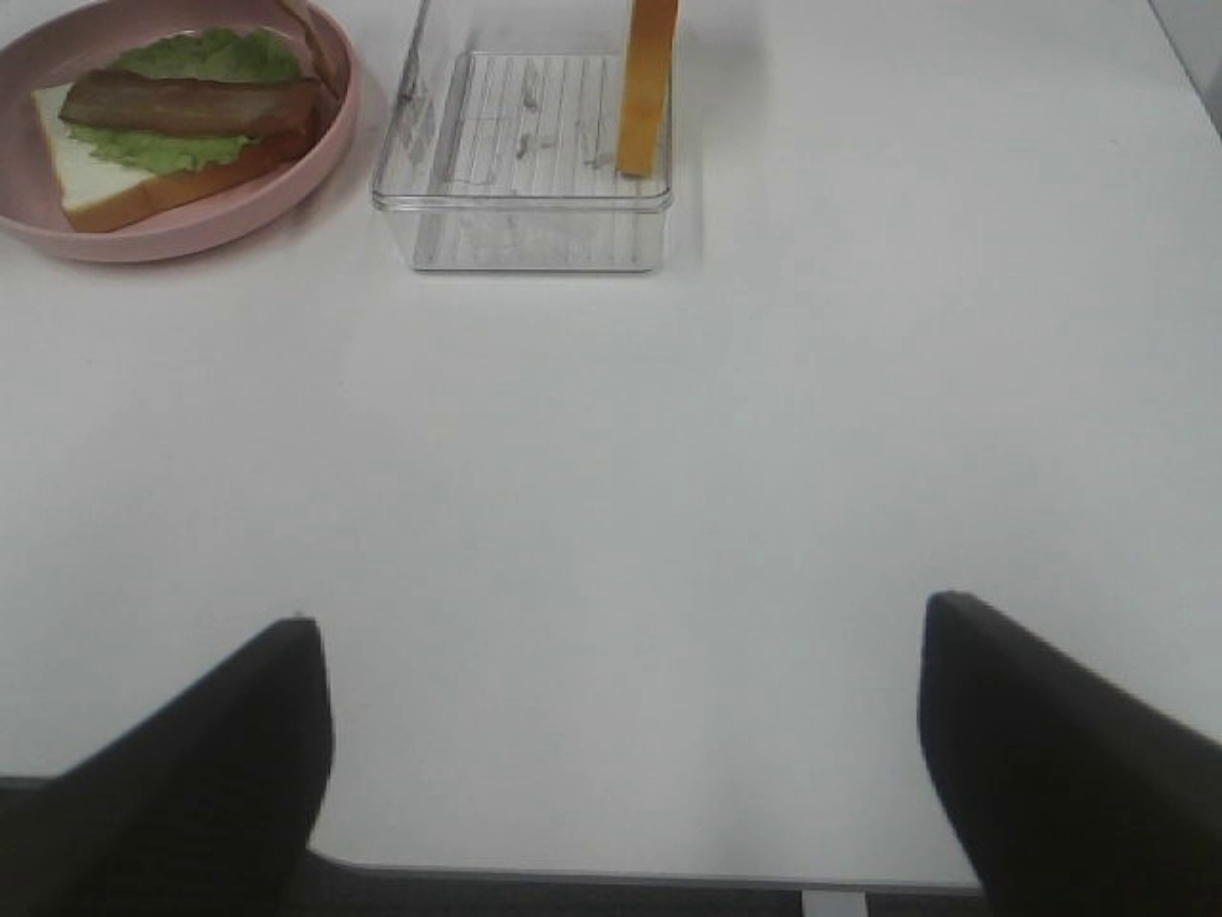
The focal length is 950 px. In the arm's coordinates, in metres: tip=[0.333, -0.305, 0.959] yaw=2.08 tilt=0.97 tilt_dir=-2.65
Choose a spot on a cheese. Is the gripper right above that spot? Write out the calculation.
Cheese: pixel (652, 42)
Spot straight below the gripper: below the image
Error right in the image ≈ 0.027 m
Error up in the image ≈ 0.333 m
Image right, in the arm's axes = (cos(yaw), sin(yaw)) = (cos(2.08), sin(2.08)) = (-0.487, 0.873)
Image up, in the arm's axes = (-sin(yaw), cos(yaw)) = (-0.873, -0.487)
Move = error right × image right + error up × image up = 0.027 × (-0.487, 0.873) + 0.333 × (-0.873, -0.487) = (-0.304, -0.139) m
Target = tip + move = (0.333, -0.305) + (-0.304, -0.139) = (0.029, -0.444) m
Length of the move = √((-0.304)² + (-0.139)²) = 0.334 m
Lined up (within 0.02 m)? 0.334 ≥ 0.02, so no
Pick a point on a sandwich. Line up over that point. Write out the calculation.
Sandwich: pixel (197, 113)
Spot straight below the gripper: below the image
Error right in the image ≈ -0.187 m
Error up in the image ≈ 0.342 m
Image right, in the arm's axes = (cos(yaw), sin(yaw)) = (cos(2.08), sin(2.08)) = (-0.487, 0.873)
Image up, in the arm's axes = (-sin(yaw), cos(yaw)) = (-0.873, -0.487)
Move = error right × image right + error up × image up = -0.187 × (-0.487, 0.873) + 0.342 × (-0.873, -0.487) = (-0.207, -0.330) m
Target = tip + move = (0.333, -0.305) + (-0.207, -0.330) = (0.126, -0.635) m
Length of the move = √((-0.207)² + (-0.330)²) = 0.390 m
Lined up to begin with (within 0.02 m)? 0.390 ≥ 0.02, so no
